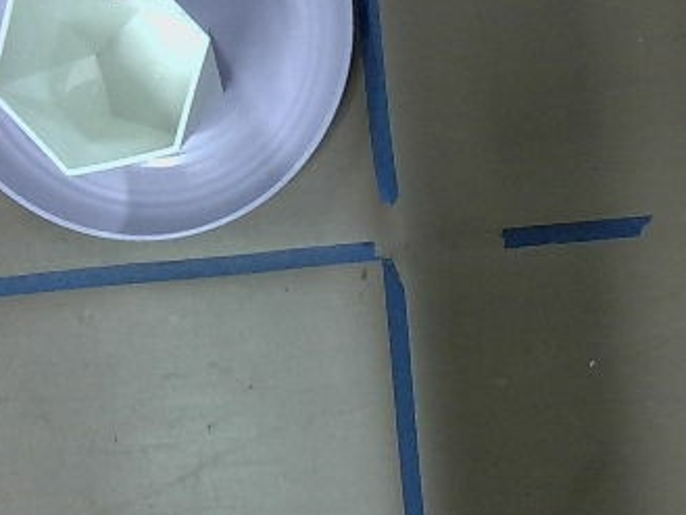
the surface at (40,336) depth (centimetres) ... 50
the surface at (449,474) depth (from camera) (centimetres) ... 50
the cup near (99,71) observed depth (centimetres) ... 47
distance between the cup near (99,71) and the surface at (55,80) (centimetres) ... 2
